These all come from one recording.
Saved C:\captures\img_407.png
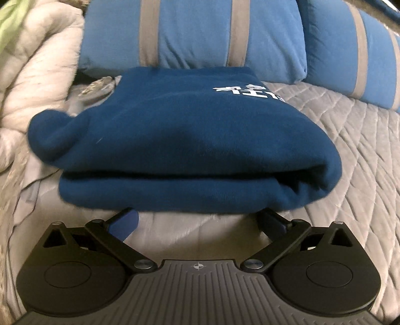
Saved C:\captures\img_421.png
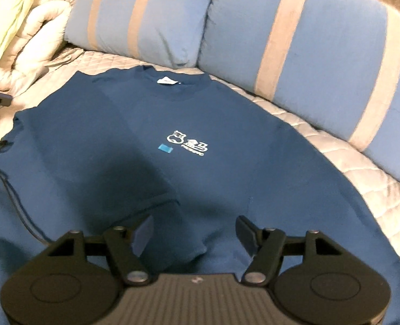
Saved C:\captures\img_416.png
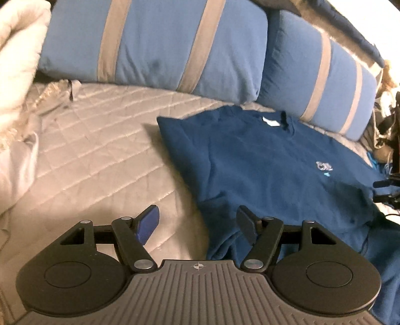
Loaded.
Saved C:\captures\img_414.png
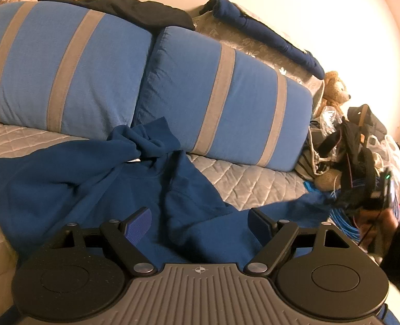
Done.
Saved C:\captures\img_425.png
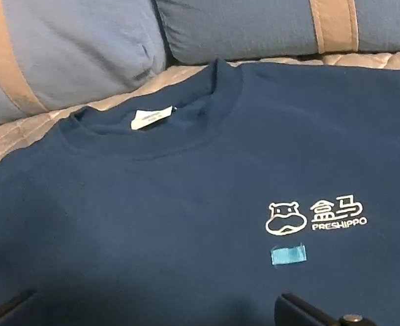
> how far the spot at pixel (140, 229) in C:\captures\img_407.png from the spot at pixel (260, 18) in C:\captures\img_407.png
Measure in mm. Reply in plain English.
The spot at pixel (140, 229) in C:\captures\img_407.png and the spot at pixel (260, 18) in C:\captures\img_407.png are 457 millimeters apart.
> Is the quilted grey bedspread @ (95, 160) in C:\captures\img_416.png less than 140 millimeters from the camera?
no
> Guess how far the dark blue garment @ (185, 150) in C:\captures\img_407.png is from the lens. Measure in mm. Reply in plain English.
The distance from the camera to the dark blue garment @ (185, 150) in C:\captures\img_407.png is 104 millimeters.
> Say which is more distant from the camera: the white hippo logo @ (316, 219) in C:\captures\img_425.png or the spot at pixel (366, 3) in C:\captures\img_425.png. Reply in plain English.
As for the white hippo logo @ (316, 219) in C:\captures\img_425.png and the spot at pixel (366, 3) in C:\captures\img_425.png, the farther away is the spot at pixel (366, 3) in C:\captures\img_425.png.
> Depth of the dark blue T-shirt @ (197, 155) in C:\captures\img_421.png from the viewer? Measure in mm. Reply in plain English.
The distance between the lens and the dark blue T-shirt @ (197, 155) in C:\captures\img_421.png is 280 millimeters.
